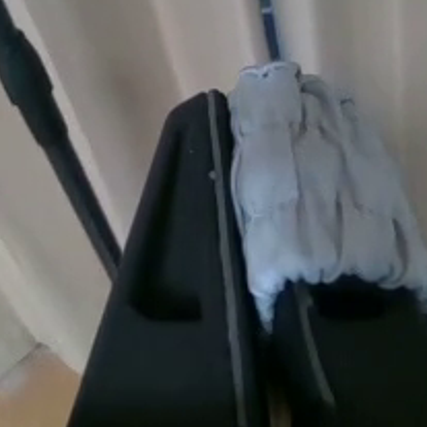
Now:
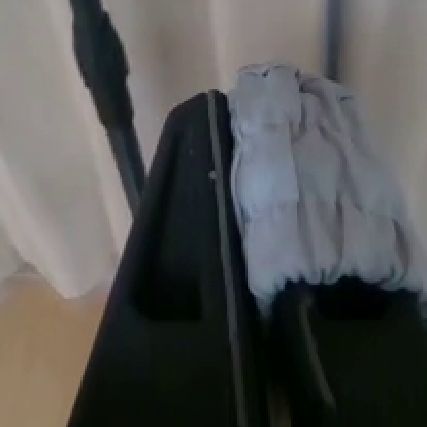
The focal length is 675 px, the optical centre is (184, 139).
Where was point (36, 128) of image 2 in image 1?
[19, 193]
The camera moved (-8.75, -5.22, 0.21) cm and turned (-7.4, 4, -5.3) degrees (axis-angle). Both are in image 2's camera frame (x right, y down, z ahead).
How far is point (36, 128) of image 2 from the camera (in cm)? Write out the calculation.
In image 1: (19, 193)
Lens distortion: small
Without the rotation = (19, 193) rotated by (7.4, -4, 5.3) degrees = (-32, 88)
Shift in x = -32 - 36 = -68 px
Pixels from centre = -32 - 184 = -216 px
Depth = (focal length * move right - pixels from centre * move ahead) / shift = (675 * (-8.75) - (-216) * 0.21) / (-68) = (-5906.25 - (-45.36)) / (-68) = -5860.89 / (-68) = 86.2 cm
